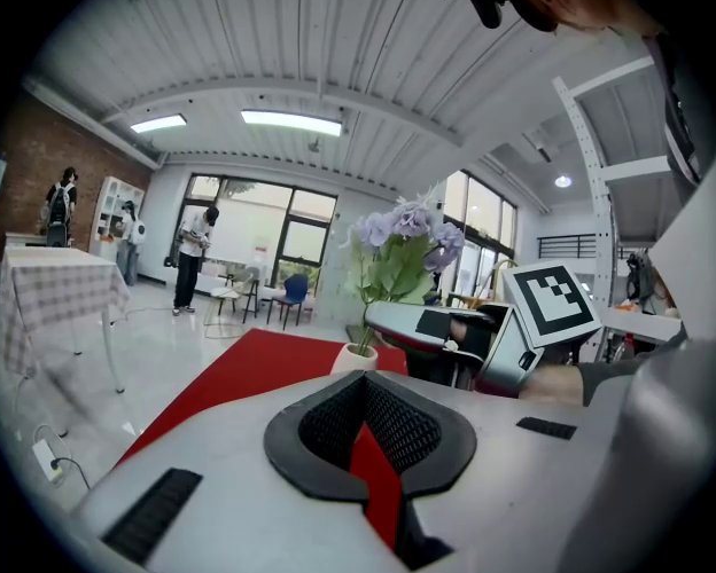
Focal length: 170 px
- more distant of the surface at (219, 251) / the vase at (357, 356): surface at (219, 251)
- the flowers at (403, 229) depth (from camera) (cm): 15.0
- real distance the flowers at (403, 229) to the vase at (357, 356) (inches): 5.1
